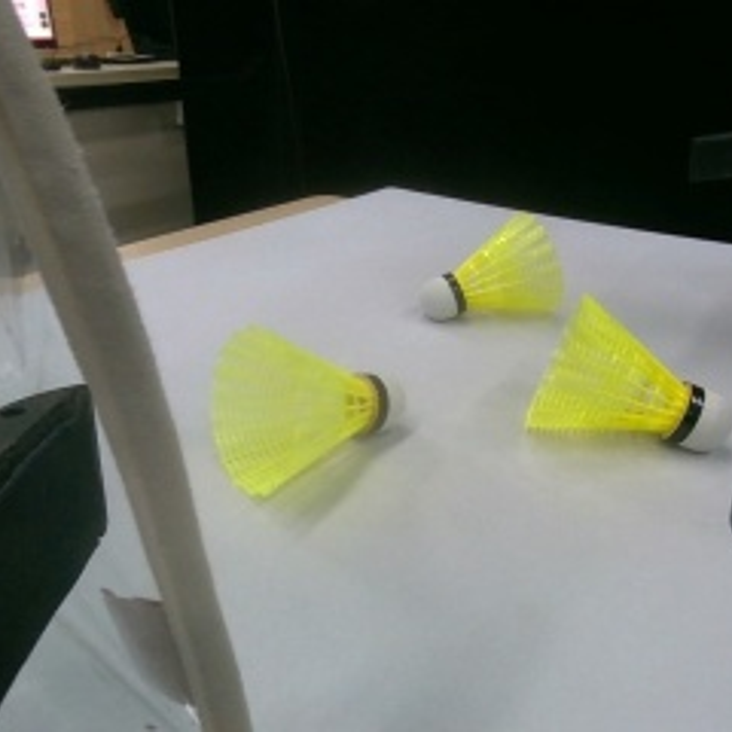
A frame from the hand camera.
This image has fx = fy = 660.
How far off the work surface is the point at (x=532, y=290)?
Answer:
22 millimeters.
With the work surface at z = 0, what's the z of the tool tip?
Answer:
107 millimeters.
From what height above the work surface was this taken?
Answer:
166 millimeters.
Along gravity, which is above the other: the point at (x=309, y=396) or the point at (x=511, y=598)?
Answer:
The point at (x=309, y=396).
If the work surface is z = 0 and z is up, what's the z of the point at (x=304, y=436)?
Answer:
21 millimeters.
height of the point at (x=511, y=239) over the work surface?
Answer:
47 millimeters.
